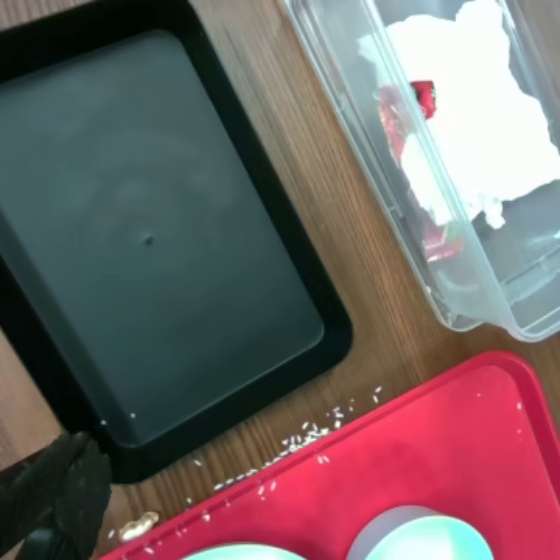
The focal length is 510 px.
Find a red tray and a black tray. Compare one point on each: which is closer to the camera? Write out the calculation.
Red tray: pixel (453, 451), depth ≈ 42.1 cm
Black tray: pixel (66, 133), depth ≈ 32.8 cm
Comparison: 32.8 < 42.1
Closer: black tray
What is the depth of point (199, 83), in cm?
35.5
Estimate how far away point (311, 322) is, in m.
0.38
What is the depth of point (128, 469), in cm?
34.0
